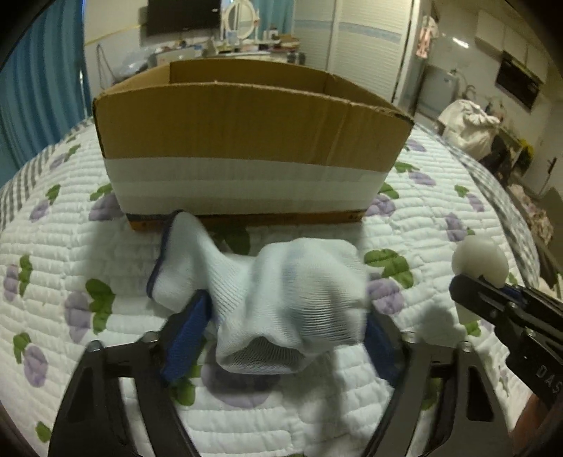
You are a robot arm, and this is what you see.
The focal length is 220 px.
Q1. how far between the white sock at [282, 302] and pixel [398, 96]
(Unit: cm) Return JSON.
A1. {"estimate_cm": 231.2}

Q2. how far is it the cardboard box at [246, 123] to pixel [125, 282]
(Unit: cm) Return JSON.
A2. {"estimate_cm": 13.5}

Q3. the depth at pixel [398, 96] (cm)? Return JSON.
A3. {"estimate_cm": 154.2}

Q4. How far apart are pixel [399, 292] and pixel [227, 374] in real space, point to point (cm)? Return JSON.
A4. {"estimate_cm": 13.4}

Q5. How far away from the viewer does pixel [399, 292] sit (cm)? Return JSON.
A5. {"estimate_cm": 14.6}

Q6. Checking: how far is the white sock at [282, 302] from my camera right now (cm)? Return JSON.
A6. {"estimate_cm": 8.8}

